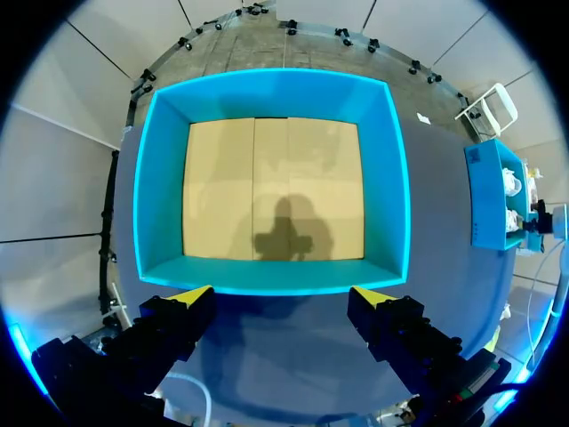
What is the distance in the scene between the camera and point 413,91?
106.6 cm

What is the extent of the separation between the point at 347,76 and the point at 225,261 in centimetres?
36.3

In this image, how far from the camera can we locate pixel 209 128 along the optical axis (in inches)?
13.25

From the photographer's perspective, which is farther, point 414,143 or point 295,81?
point 414,143

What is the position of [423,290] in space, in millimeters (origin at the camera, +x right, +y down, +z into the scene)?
(351, 181, 346)

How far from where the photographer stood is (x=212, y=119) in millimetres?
333

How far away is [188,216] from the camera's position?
0.338 metres

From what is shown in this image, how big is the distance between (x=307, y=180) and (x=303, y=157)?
4.5 cm

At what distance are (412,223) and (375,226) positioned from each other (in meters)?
0.139

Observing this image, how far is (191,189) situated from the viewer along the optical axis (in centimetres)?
33.8

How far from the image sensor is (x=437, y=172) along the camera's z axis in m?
0.347

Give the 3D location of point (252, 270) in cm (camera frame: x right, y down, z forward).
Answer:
(-4.7, 8.0, 27.5)

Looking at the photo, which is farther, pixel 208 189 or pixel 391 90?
pixel 391 90

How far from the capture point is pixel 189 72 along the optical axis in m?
1.113

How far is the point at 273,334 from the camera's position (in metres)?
0.344

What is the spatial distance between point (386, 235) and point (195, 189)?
0.351 meters

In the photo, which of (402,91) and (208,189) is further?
(402,91)

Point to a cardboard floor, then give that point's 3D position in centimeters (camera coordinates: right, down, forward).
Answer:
(270,186), at (-2.2, -5.8, 34.0)
